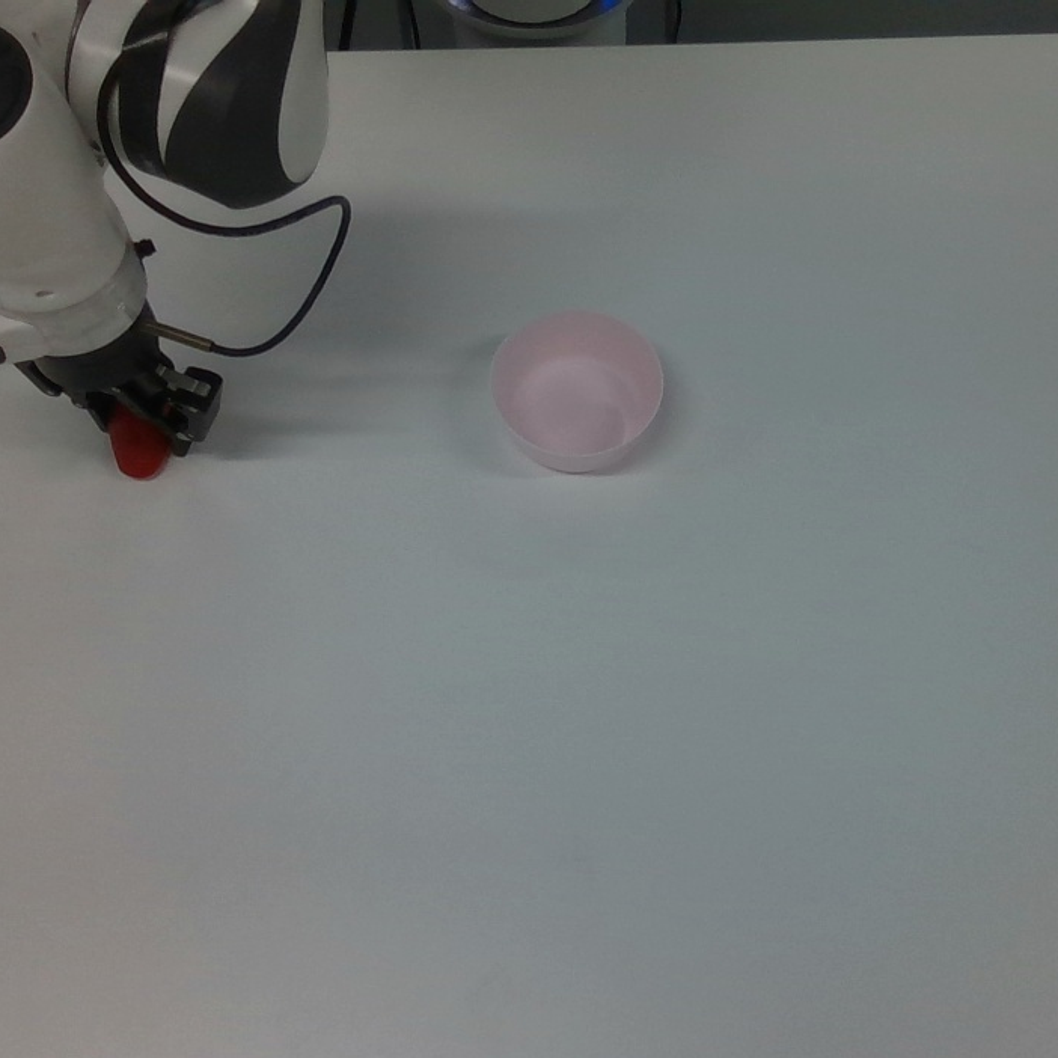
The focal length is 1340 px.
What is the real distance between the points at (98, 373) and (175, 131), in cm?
17.7
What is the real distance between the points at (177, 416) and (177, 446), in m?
0.03
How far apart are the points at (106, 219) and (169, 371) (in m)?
0.15
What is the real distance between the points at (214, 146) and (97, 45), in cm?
7.3
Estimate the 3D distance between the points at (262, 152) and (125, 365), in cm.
18.7
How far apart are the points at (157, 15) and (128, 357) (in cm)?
20.8
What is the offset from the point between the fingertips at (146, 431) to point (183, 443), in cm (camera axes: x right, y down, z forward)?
3.1, 1.0, -1.8
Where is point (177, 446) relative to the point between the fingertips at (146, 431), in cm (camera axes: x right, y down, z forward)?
2.9, 1.2, -2.2
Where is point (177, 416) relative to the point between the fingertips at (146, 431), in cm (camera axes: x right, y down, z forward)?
3.8, -0.6, -4.8
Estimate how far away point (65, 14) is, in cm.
65.7
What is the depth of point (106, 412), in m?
0.93
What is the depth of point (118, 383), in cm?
80.4
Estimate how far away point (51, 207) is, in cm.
64.8
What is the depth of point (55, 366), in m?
0.78
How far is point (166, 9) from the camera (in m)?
0.67
